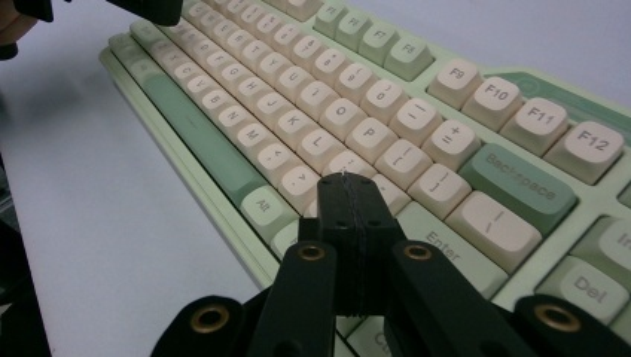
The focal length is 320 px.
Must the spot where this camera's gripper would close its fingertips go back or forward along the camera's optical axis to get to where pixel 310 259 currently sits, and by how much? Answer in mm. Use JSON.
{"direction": "back", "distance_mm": 45}

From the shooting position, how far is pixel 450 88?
14.3cm

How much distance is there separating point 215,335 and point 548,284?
0.343 ft

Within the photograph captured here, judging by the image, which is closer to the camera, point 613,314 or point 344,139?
point 613,314

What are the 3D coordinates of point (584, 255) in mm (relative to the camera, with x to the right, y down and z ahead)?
(87, 25, 104)

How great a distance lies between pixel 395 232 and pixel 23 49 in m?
0.412

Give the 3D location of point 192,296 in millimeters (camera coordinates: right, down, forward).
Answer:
(-57, 56, 151)

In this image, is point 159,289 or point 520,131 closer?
point 520,131

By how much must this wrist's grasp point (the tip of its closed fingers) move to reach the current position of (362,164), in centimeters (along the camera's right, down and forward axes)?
(1.1, -1.2, 2.5)

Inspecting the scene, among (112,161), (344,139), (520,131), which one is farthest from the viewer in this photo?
(112,161)

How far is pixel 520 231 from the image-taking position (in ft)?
0.358

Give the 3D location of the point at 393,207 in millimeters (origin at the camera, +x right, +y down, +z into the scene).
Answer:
(30, 11, 125)

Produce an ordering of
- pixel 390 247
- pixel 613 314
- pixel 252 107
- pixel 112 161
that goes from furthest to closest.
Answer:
pixel 112 161
pixel 252 107
pixel 613 314
pixel 390 247

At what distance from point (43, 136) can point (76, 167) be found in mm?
54

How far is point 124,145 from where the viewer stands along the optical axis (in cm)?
21.6

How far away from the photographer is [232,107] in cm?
17.2

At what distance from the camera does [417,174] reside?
131 millimetres

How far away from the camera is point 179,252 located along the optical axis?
16.5 centimetres

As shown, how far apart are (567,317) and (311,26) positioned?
192 millimetres

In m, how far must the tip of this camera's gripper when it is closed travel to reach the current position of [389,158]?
0.035

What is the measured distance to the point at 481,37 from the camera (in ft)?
0.674

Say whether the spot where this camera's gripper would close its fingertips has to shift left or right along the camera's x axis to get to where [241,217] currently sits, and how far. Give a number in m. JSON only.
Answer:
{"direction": "left", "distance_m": 0.041}

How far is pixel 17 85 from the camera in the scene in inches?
11.07

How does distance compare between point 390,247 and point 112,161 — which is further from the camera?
point 112,161

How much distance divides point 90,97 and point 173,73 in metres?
0.103

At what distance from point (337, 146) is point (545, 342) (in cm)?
10.7

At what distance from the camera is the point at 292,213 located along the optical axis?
13.5 cm
